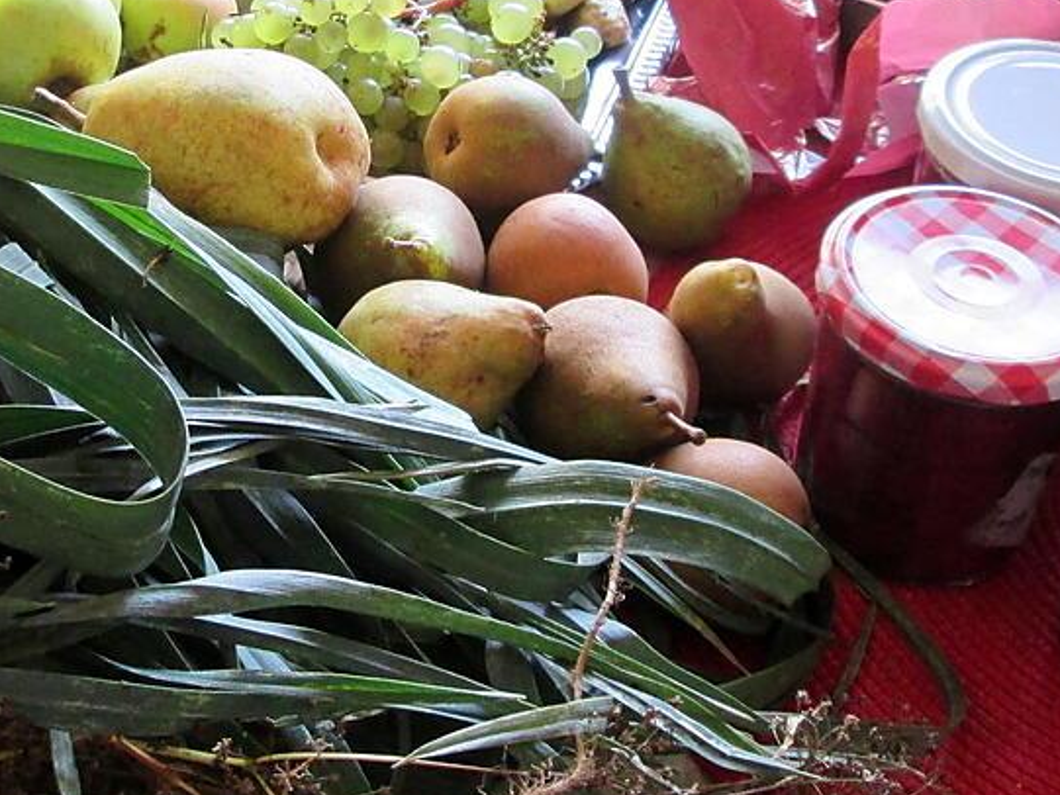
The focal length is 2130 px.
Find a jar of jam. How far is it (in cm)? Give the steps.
Pixel: (947, 374)
Opposite edges: (894, 578), (998, 196)
Span in pixels = sqrt((998 - 894)**2 + (578 - 196)**2) = 396 px
Actual span ~ 10.4 cm
Distance = focal length * actual span / span in pixels = 2130 * 10.4 / 396 = 55.9 cm
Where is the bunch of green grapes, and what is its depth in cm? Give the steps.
Pixel: (412, 46)
Opposite edges: (214, 38), (600, 51)
Span in pixels = sqrt((600 - 214)**2 + (51 - 38)**2) = 386 px
Actual span ~ 12.8 cm
Distance = focal length * actual span / span in pixels = 2130 * 12.8 / 386 = 70.6 cm
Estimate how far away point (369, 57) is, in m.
0.705
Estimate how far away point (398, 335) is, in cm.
59.2
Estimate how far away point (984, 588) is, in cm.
59.4
